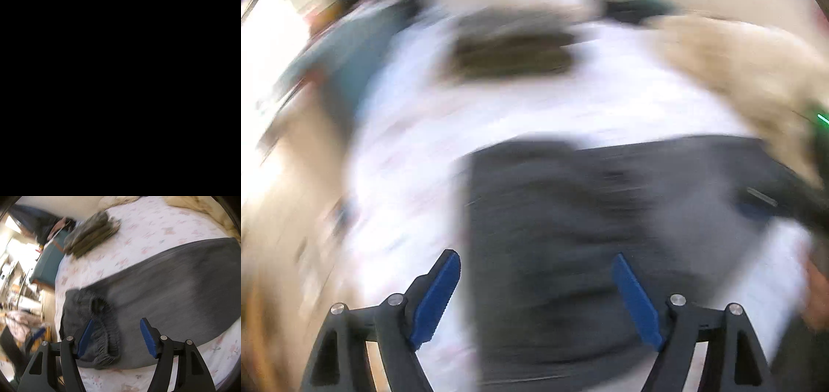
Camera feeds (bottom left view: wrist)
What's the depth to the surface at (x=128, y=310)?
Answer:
About 22.4 cm from the camera.
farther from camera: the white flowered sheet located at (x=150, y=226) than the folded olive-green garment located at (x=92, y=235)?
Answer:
no
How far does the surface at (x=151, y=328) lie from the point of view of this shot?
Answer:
I'd estimate 9.0 cm.
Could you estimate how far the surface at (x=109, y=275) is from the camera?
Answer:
Maybe 31.8 cm.
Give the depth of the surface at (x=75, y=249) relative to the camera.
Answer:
Maybe 39.1 cm.
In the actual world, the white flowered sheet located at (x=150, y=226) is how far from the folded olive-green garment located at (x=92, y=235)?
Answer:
roughly 25.9 cm
